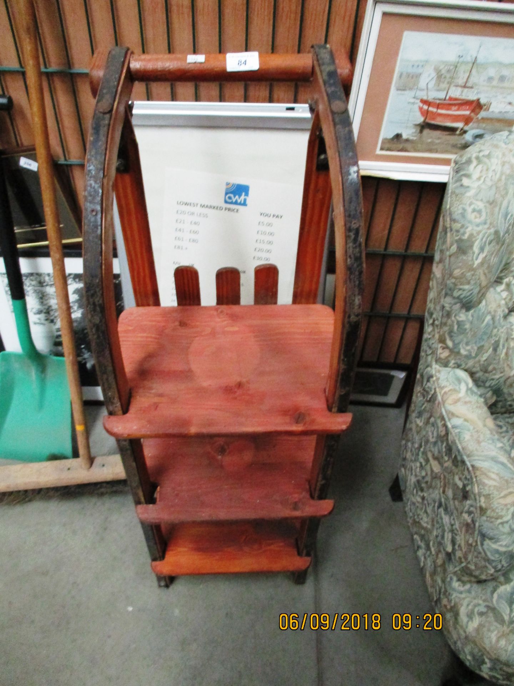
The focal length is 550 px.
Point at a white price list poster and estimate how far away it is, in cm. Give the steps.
Position in the image: (227, 230)
Opposite edges: (163, 226), (297, 236)
Span in pixels = sqrt((297 - 163)^2 + (236 - 226)^2) = 134 px
Physical span: about 22.3 cm
Depth = focal length * physical span / span in pixels = 550 * 22.3 / 134 = 91.5 cm
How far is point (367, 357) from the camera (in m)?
1.180
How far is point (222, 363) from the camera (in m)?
0.679
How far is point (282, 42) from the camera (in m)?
0.831
